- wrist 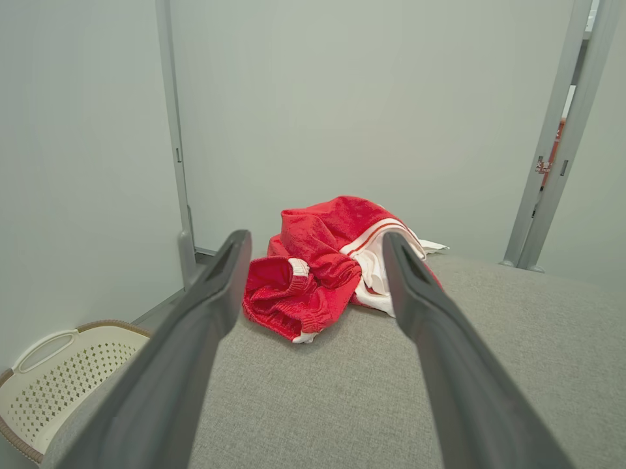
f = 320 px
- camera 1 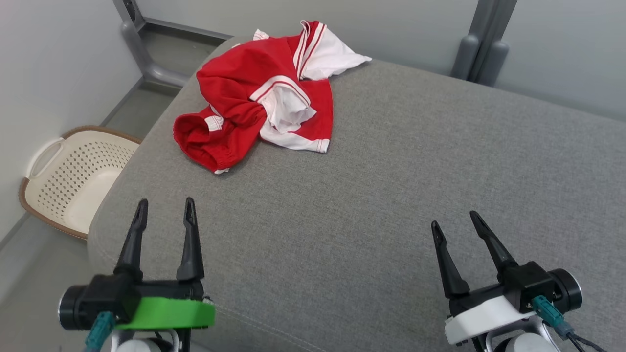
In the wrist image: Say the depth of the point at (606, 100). 617 millimetres
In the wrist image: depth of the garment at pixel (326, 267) 381 millimetres
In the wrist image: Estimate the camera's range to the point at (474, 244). 820 millimetres
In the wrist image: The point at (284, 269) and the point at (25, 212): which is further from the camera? the point at (25, 212)
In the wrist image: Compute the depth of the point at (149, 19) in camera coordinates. 631 millimetres
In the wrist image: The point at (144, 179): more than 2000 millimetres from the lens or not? no
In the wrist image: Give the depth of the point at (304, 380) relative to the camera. 296 millimetres
